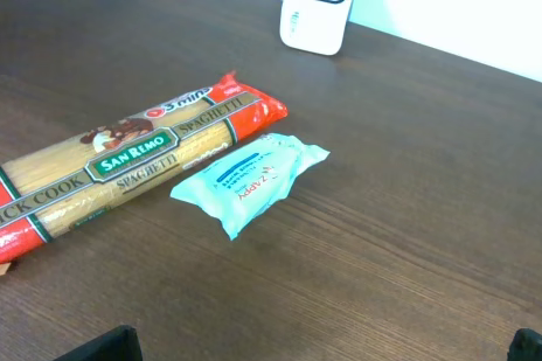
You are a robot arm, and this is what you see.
Prompt: For an arm entering from the left edge of the camera's view, which of the teal packet at column 245, row 181 or the orange spaghetti pack is first in line?
Response: the orange spaghetti pack

Prompt: A person stands in front of the camera, facing it. Which of their hands, right or left, is farther from the orange spaghetti pack?
Response: left

